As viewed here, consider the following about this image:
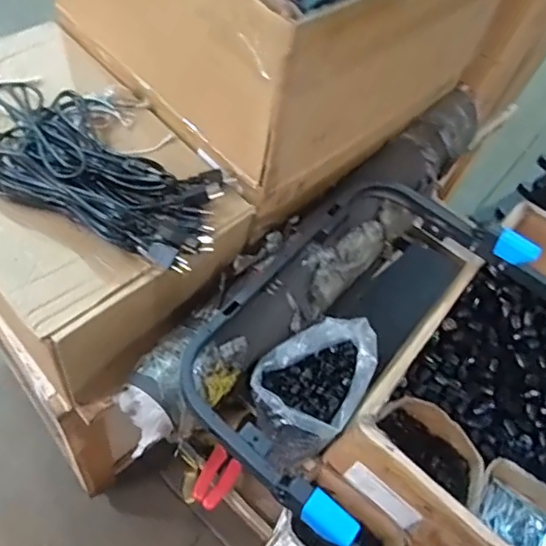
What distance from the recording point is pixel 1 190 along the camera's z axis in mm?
739

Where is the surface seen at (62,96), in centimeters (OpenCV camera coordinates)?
(-32.5, -27.1, 81.9)

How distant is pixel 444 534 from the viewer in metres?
0.738

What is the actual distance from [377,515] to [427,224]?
1.419 feet

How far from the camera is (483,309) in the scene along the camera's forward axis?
39.01 inches

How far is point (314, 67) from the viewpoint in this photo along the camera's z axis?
2.112 ft

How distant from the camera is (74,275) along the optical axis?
0.701 metres

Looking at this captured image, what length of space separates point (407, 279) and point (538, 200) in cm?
94.9

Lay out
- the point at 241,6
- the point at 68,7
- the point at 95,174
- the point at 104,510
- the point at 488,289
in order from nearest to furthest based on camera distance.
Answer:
the point at 241,6 < the point at 95,174 < the point at 68,7 < the point at 488,289 < the point at 104,510

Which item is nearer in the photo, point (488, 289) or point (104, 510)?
point (488, 289)

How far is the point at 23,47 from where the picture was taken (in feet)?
2.939

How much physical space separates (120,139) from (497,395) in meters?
0.723

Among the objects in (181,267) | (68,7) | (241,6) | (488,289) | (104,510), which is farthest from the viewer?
(104,510)

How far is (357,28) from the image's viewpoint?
0.648m

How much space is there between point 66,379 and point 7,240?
200mm

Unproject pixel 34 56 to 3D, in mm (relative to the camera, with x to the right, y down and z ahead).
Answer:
(-406, -369, 896)

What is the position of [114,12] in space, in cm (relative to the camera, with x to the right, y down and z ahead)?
(-26.6, -43.8, 89.3)

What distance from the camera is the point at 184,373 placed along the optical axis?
679 mm

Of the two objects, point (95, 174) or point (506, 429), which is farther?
point (506, 429)

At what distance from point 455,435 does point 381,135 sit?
1.609ft

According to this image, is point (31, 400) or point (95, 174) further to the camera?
point (31, 400)

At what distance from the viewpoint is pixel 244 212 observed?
786 mm

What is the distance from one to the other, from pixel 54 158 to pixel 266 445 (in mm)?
493
